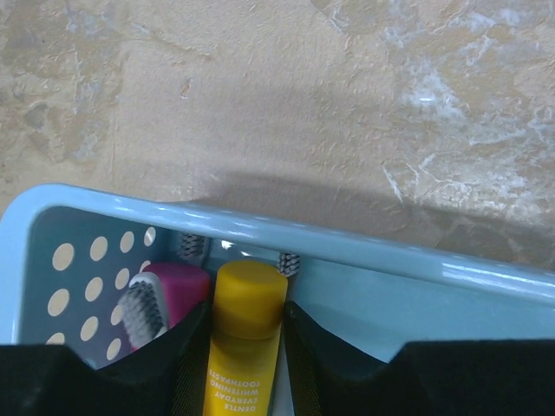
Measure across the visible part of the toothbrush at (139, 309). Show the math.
Physical span ~ 1.6 cm
Endpoints: (122, 314), (166, 304)
Apparent span = sqrt((166 - 122)**2 + (314 - 304)**2) = 45 px
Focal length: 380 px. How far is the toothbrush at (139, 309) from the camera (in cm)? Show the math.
Depth = focal length * physical span / apparent span = 380 * 1.6 / 45 = 13.5 cm
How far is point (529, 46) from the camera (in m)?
0.140
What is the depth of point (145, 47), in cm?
17.6
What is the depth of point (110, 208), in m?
0.092
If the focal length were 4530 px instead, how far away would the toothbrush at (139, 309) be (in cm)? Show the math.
Depth = focal length * physical span / apparent span = 4530 * 1.6 / 45 = 161.1 cm
